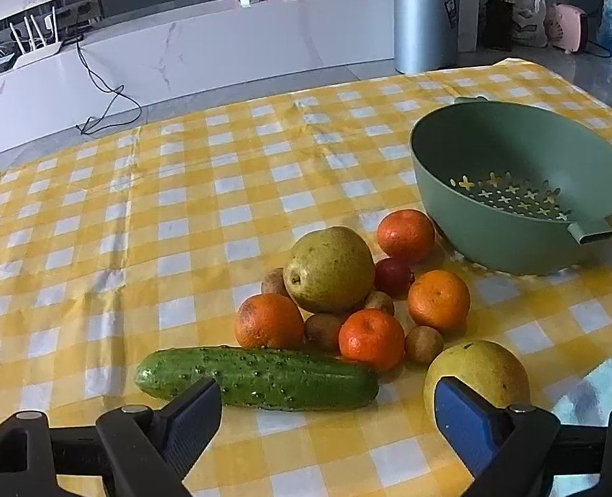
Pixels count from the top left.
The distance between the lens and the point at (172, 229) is 45.6 centimetres.
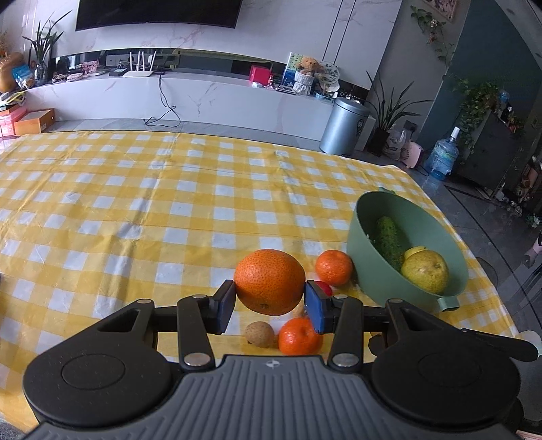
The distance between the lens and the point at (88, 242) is 25.3 centimetres.
